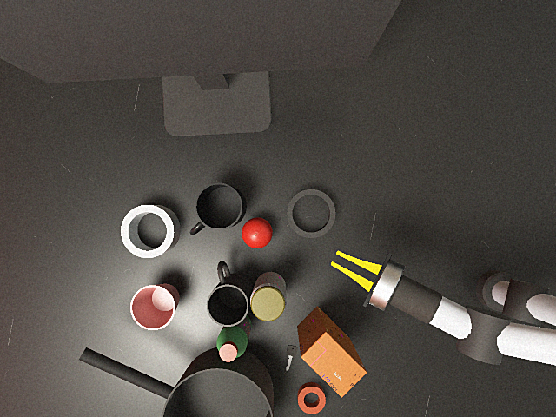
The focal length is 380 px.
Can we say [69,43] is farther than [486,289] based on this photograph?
No

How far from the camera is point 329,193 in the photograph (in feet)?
2.562

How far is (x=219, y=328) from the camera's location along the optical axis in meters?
0.786

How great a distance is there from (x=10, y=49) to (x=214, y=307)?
0.512 meters

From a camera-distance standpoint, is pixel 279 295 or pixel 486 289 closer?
pixel 279 295

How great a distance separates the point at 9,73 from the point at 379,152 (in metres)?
0.786

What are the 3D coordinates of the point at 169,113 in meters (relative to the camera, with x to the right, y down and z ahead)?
(-0.221, -0.195, 0.774)

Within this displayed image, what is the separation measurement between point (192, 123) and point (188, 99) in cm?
5.0

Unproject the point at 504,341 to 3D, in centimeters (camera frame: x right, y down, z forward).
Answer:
(31.2, 18.4, 52.2)

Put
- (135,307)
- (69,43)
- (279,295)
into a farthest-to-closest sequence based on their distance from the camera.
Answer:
(135,307), (279,295), (69,43)

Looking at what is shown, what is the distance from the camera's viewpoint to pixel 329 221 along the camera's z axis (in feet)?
2.484

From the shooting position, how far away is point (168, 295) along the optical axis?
0.783m

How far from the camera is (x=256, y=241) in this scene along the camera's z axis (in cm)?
73.0

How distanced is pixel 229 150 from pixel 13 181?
456 mm

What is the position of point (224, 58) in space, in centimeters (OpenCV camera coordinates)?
(-8.3, -23.4, 59.0)

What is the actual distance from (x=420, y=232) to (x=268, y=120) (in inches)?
15.31

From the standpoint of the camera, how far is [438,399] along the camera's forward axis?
780 millimetres

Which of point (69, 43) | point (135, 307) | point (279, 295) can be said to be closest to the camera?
point (69, 43)

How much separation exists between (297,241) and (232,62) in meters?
0.367

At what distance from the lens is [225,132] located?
773 millimetres

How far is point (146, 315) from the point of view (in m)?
0.742

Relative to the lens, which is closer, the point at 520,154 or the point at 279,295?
the point at 279,295

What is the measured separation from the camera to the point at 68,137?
0.787 m
